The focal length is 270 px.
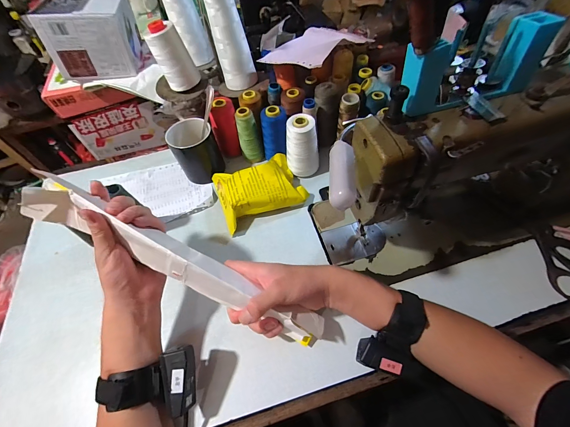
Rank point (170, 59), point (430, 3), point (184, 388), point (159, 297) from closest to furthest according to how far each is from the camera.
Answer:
point (430, 3) < point (184, 388) < point (159, 297) < point (170, 59)

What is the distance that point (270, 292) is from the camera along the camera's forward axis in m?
0.299

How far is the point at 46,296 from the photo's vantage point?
0.428 metres

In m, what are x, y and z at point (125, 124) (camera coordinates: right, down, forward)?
(-0.485, -0.270, 0.846)

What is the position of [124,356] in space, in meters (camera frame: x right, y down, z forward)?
(-0.174, 0.156, 0.293)

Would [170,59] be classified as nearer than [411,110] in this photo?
No

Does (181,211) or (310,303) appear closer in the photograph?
(310,303)

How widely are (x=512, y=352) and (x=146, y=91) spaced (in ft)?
2.967

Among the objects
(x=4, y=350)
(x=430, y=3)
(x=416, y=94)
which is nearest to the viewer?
(x=430, y=3)

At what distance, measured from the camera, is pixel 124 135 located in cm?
86.3

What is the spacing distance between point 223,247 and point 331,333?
21.8 centimetres

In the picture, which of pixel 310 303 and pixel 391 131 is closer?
pixel 391 131

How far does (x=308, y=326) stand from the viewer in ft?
1.037

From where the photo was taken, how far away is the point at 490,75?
268mm

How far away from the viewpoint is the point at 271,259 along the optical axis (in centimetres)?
43.3

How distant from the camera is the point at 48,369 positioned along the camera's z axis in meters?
0.366

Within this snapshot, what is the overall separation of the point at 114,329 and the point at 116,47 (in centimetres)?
68.8

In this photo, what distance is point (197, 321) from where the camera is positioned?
0.388 meters

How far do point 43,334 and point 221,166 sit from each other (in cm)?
38.0

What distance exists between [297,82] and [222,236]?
37.5 cm

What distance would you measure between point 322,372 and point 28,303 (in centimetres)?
45.7

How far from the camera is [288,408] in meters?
0.330

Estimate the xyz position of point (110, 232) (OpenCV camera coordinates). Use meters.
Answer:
(-0.190, 0.021, 0.299)
